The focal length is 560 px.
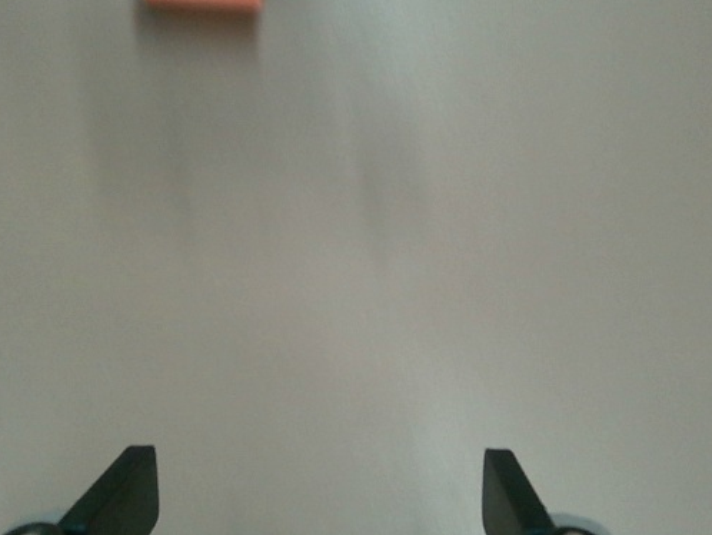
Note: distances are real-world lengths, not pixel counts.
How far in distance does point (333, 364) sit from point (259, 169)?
4.27 inches

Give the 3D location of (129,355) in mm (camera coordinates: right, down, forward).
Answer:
(-120, 47, 293)

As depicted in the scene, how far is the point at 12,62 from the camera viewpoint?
0.284m

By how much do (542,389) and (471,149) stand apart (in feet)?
0.432

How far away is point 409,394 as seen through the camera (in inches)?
11.53

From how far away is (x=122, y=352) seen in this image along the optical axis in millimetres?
292

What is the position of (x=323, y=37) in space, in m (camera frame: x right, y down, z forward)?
(-0.016, -0.117, 0.282)

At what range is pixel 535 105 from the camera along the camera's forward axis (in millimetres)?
284

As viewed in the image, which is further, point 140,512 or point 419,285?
point 419,285

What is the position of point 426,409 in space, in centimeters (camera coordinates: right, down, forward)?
(3.7, 7.5, 29.3)

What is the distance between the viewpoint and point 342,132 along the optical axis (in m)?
0.285

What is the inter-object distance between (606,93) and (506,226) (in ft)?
0.278

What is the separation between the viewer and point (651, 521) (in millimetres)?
296

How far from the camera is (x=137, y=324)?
0.956 feet

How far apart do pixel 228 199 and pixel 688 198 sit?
0.784 ft

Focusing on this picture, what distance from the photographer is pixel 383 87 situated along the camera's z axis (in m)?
0.284

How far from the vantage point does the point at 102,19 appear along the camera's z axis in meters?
0.282

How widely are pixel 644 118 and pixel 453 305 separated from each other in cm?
13.7

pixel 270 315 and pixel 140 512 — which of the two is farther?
pixel 270 315

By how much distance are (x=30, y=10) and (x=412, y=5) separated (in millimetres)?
196
